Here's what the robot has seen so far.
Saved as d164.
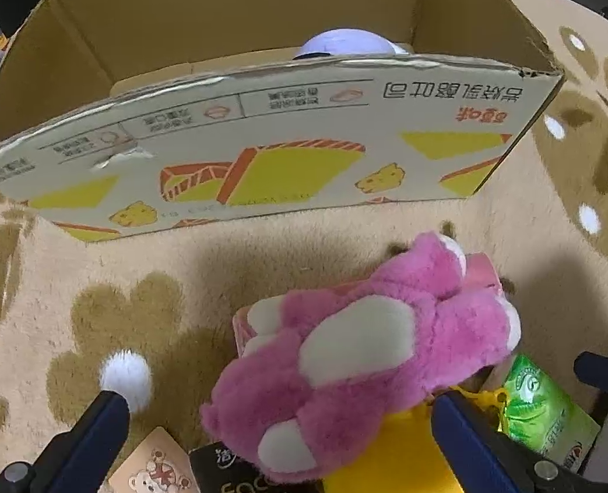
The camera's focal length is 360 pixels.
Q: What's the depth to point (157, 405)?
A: about 0.162 m
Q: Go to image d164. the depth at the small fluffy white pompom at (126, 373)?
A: about 0.168 m
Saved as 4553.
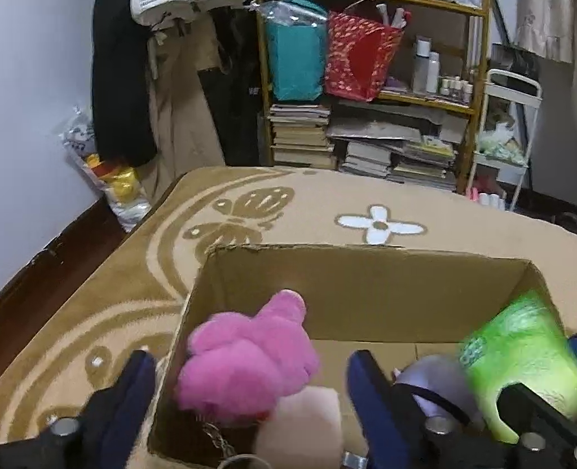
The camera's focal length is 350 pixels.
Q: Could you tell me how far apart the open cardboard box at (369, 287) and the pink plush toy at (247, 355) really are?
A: about 0.110 m
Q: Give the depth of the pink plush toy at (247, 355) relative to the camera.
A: about 0.173 m
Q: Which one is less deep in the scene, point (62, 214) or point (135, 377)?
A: point (135, 377)
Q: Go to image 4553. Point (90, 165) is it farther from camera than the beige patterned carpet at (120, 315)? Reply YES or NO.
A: YES
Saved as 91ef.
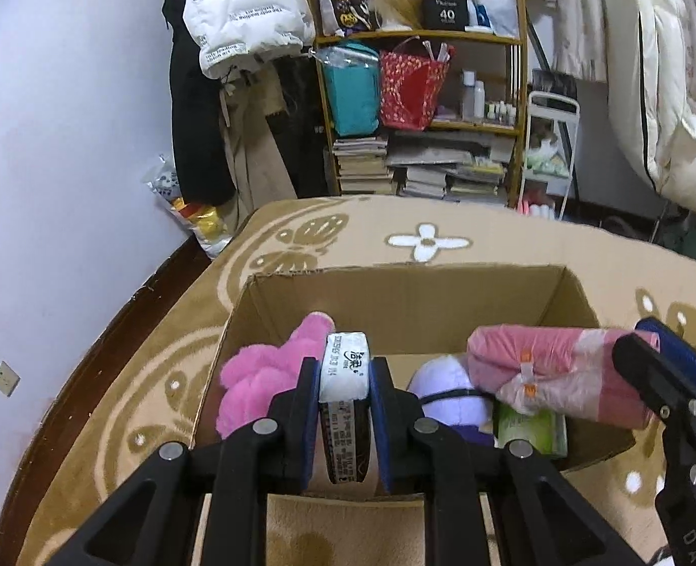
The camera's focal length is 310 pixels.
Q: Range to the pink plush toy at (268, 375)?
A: about 0.165 m
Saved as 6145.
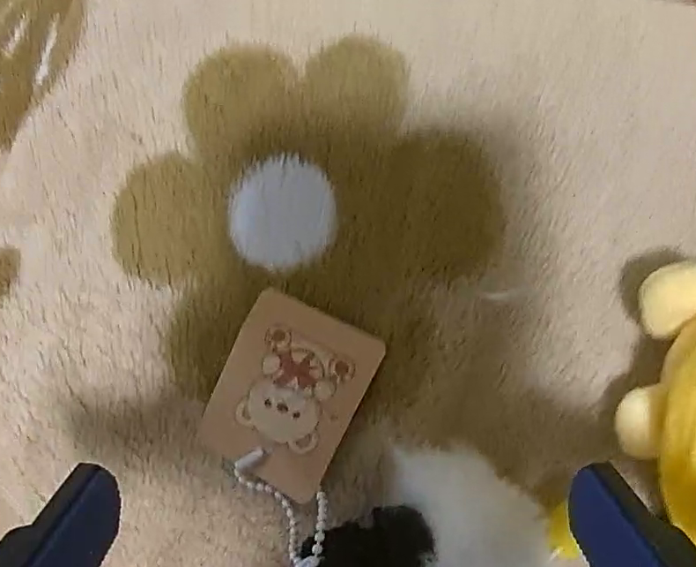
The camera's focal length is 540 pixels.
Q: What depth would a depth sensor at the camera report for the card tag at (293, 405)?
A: about 0.148 m
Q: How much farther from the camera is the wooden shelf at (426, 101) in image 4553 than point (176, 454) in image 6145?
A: 0.812 m
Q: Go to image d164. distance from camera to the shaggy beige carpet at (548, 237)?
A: about 0.190 m
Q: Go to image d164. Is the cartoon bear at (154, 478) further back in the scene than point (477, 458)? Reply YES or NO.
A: YES
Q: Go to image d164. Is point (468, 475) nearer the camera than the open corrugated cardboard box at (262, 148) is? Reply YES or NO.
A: YES
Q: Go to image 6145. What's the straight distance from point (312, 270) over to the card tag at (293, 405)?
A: about 0.039 m
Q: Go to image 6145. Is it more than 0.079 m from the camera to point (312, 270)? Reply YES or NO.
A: YES
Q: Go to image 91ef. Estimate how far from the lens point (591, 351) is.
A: about 0.122 m
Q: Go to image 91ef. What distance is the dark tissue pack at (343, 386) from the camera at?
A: about 0.103 m
